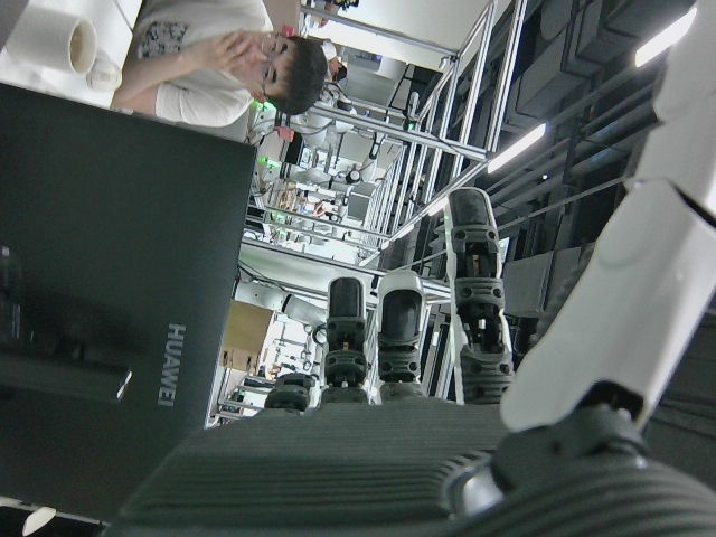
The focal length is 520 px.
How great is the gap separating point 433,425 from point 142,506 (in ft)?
0.221

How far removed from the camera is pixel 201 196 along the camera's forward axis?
54.5 centimetres

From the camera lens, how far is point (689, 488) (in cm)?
8.3

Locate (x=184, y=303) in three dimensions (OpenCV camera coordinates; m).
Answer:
(-0.193, 0.035, 0.570)

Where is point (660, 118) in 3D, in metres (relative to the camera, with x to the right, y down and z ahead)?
(0.069, -0.035, 0.118)

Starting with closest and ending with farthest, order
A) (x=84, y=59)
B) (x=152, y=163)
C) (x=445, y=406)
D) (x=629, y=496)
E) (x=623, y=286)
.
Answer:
1. (x=629, y=496)
2. (x=623, y=286)
3. (x=445, y=406)
4. (x=152, y=163)
5. (x=84, y=59)

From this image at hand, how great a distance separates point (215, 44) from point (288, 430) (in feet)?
4.380

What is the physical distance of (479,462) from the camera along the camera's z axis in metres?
0.114

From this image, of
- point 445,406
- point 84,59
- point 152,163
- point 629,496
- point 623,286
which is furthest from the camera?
point 84,59

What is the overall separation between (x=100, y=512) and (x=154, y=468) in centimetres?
10.5

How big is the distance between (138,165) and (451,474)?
526 mm

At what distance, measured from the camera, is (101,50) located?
3.319 feet

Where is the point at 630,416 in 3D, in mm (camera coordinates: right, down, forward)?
(54, 29, 104)

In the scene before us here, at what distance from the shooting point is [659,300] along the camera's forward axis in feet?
0.331

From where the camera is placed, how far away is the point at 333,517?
106 millimetres

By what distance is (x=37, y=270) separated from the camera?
57.0 cm

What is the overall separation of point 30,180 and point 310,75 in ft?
2.975

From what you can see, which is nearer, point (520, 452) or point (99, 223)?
point (520, 452)

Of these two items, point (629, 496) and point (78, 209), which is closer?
point (629, 496)

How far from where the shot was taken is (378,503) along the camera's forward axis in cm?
10.2

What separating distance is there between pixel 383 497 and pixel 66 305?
578mm

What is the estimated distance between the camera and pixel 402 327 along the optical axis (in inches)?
9.74
